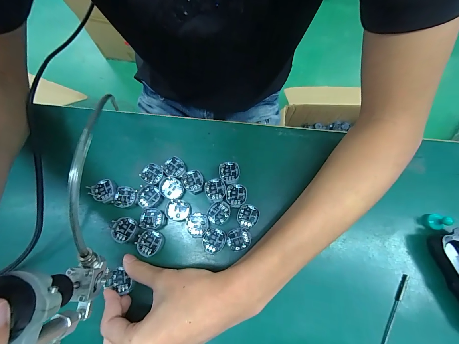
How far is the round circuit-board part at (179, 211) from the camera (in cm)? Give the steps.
Edge pixels: (165, 210), (191, 210)
Physical span: about 3.0 cm
Span in the image = 191 - 165 = 26 px
Focal length: about 230 px
Distance = focal length * physical span / span in the image = 230 * 3.0 / 26 = 26.5 cm
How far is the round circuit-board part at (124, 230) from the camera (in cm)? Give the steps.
Edge pixels: (110, 228), (138, 228)
Physical span: about 3.2 cm
Span in the image = 138 - 110 = 28 px
Distance = focal length * physical span / span in the image = 230 * 3.2 / 28 = 26.3 cm
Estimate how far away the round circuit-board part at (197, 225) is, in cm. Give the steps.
Edge pixels: (197, 212), (197, 238)
Physical span: about 2.9 cm
Span in the image = 238 - 212 = 26 px
Distance = focal length * physical span / span in the image = 230 * 2.9 / 26 = 25.7 cm
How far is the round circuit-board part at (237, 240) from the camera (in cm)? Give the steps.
Edge pixels: (226, 238), (251, 238)
Physical span: about 2.9 cm
Span in the image = 251 - 226 = 25 px
Distance = focal length * physical span / span in the image = 230 * 2.9 / 25 = 26.7 cm
